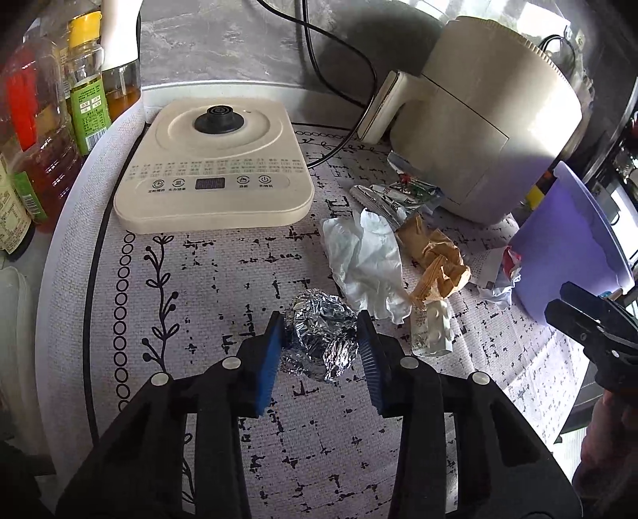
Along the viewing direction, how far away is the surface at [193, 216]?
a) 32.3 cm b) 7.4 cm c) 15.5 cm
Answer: c
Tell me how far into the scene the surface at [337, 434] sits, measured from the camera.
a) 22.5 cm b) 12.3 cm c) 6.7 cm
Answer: b
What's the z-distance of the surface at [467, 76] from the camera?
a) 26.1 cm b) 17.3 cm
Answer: b
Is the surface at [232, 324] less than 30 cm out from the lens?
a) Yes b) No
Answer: a
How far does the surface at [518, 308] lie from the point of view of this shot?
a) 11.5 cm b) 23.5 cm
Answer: b
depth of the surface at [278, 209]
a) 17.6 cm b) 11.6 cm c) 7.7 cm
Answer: a
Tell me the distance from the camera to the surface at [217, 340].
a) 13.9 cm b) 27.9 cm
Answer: a
